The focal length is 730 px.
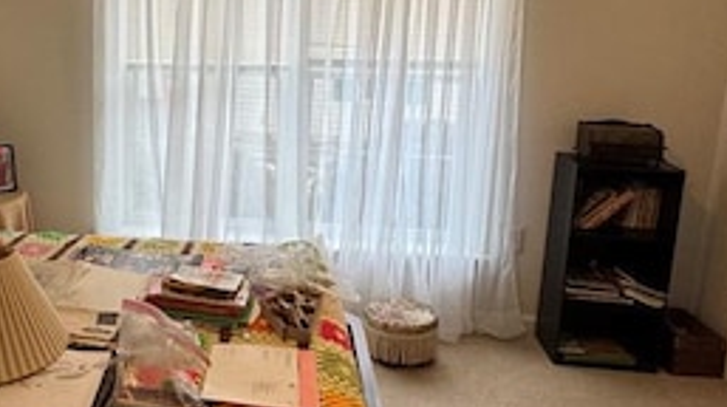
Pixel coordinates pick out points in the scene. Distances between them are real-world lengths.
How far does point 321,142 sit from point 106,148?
1047 millimetres

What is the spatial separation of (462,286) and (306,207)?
0.82 meters

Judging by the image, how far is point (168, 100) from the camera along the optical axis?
3366 millimetres

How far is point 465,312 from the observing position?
3729 mm

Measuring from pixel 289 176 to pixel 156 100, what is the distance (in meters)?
0.74

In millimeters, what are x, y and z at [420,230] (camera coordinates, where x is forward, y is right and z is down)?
(3642, 229, 116)

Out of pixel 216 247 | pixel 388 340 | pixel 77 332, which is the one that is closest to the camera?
pixel 77 332

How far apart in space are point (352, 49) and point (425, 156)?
2.00ft

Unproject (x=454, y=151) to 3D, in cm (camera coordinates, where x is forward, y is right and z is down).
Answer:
(358, 38, -26)

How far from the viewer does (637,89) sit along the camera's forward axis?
11.9ft

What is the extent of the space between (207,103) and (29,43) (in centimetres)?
93

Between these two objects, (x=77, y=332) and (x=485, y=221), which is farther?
(x=485, y=221)

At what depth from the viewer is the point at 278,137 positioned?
3468 mm

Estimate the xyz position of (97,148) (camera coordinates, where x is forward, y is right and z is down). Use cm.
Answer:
(340, -131, -27)

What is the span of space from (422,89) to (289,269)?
4.71ft

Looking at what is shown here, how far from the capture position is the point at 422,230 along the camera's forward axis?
12.0 ft

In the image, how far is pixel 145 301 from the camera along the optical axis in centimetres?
201

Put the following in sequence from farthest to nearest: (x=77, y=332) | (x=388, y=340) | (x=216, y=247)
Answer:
(x=388, y=340) → (x=216, y=247) → (x=77, y=332)

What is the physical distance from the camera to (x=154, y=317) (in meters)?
1.82

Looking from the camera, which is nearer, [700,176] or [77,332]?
[77,332]

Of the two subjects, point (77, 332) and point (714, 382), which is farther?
point (714, 382)

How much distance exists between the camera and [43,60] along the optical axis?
3.28 metres

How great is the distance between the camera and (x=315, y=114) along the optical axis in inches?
137
